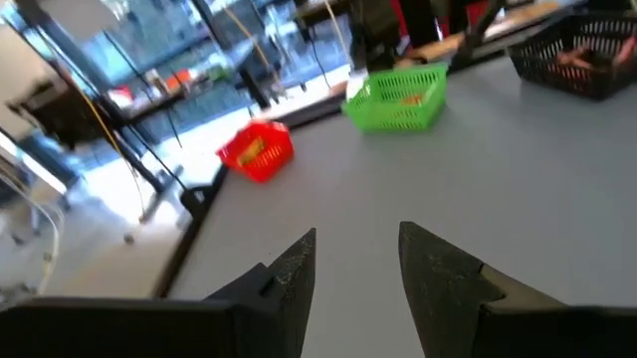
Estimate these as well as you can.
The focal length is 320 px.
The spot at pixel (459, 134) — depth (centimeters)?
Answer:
46.1 cm
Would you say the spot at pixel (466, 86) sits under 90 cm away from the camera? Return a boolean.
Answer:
True
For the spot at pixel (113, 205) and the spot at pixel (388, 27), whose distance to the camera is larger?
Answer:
The spot at pixel (113, 205)
